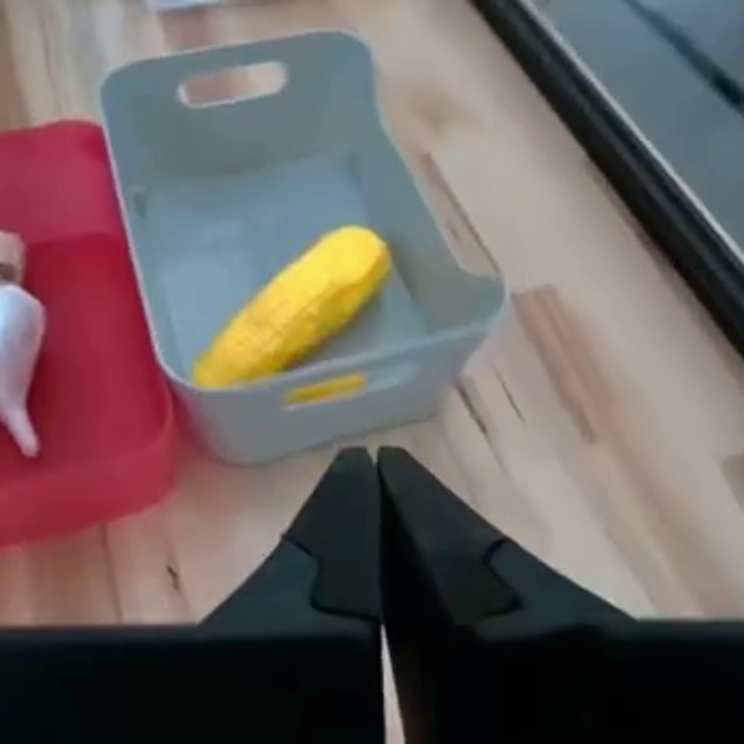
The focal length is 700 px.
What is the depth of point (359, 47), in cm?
35.0
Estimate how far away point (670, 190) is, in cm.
38.8
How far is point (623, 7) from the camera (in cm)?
203.9
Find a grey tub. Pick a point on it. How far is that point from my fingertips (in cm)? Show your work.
Where the fingertips would meet: pixel (374, 484), depth ≈ 10.9 cm
Grey tub: pixel (224, 222), depth ≈ 38.3 cm
Forward = object depth - fingertip depth = 38.3 - 10.9 = 27.4 cm
Right of the fingertips ≈ -5.6 cm
Down from the fingertips ≈ -9.7 cm
Distance = √(forward² + right² + down²) = √(27.4² + (-5.6)² + (-9.7)²) = 29.6 cm
